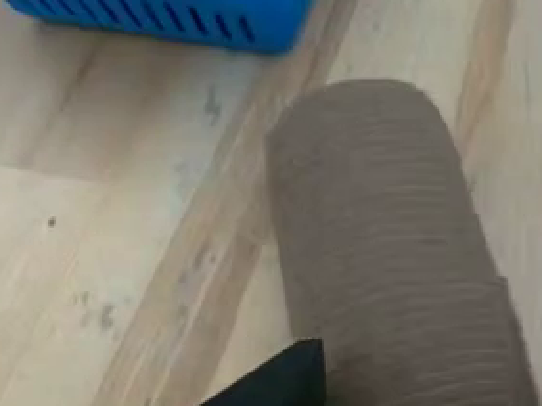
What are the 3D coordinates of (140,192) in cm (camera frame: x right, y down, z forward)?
(-3.3, -0.2, 17.2)

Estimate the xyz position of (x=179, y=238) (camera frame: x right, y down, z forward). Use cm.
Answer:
(-2.2, 0.9, 16.2)

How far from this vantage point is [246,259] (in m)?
0.155

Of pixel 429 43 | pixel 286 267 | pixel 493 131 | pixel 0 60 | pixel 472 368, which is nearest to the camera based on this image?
pixel 472 368

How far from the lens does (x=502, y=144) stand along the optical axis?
158 millimetres

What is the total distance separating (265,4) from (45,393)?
0.349ft

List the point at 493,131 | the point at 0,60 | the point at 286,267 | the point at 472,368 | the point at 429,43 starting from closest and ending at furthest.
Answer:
1. the point at 472,368
2. the point at 286,267
3. the point at 493,131
4. the point at 429,43
5. the point at 0,60

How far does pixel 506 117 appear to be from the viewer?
6.38 inches

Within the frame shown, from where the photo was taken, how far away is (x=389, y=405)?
10.2 centimetres

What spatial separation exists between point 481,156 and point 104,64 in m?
0.114

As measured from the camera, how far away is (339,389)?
10.9 centimetres

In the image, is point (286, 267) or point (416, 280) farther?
point (286, 267)

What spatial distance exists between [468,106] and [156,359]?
0.103m

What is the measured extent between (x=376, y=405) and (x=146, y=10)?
0.129 m

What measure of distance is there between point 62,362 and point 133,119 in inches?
2.77

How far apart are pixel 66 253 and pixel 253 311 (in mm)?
52

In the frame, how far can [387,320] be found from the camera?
0.359ft

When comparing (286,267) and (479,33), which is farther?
(479,33)

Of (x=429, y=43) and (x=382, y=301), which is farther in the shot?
(x=429, y=43)

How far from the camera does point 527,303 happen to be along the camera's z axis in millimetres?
134

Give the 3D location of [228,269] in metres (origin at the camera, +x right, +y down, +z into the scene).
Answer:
(-0.010, 0.016, 0.154)

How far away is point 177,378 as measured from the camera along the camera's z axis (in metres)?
0.142

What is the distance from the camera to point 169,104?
0.612 ft
